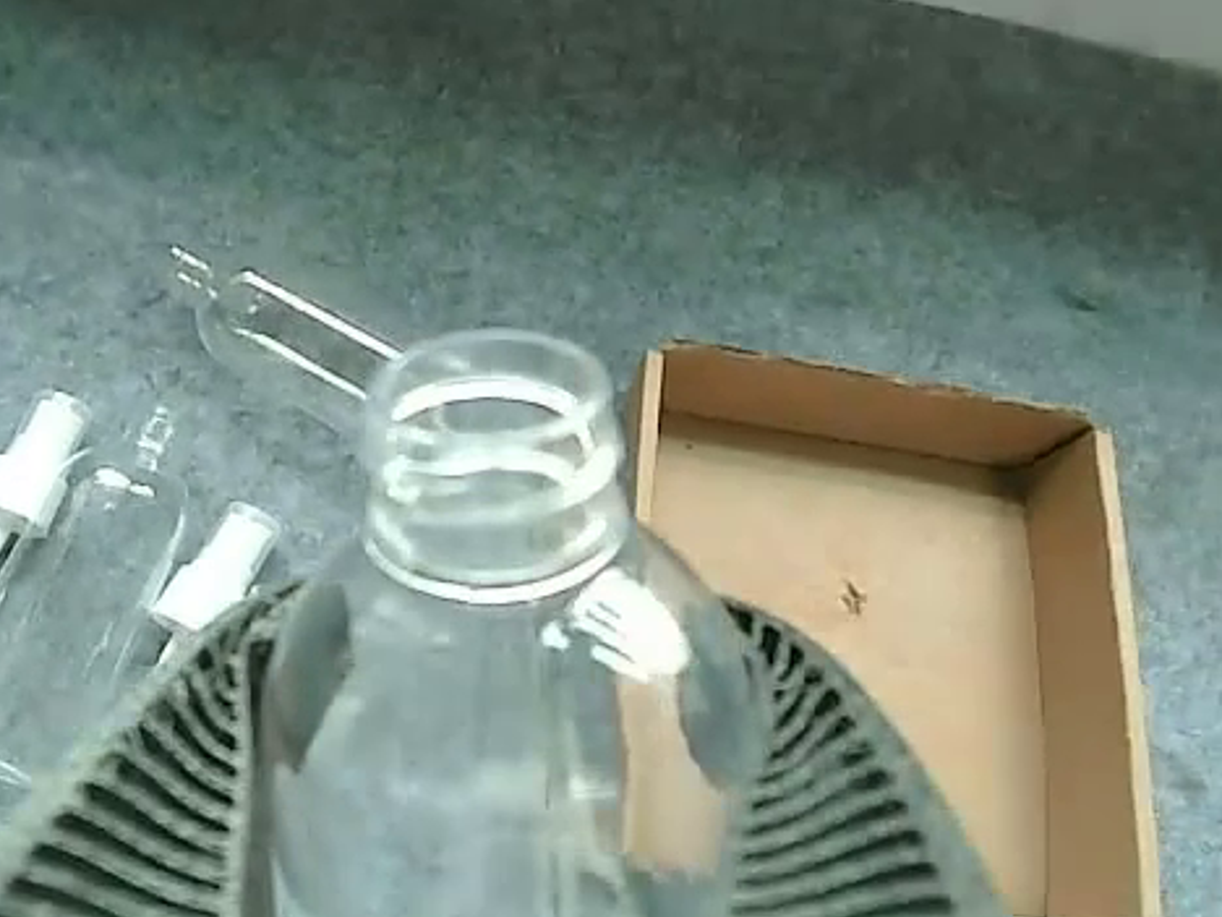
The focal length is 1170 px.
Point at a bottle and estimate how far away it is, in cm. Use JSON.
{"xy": [505, 738], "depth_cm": 9.9}
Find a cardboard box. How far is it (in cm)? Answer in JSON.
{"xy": [936, 529], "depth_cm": 39.9}
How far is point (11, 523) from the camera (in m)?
0.350
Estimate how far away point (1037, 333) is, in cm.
44.3
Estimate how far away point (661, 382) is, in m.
0.386
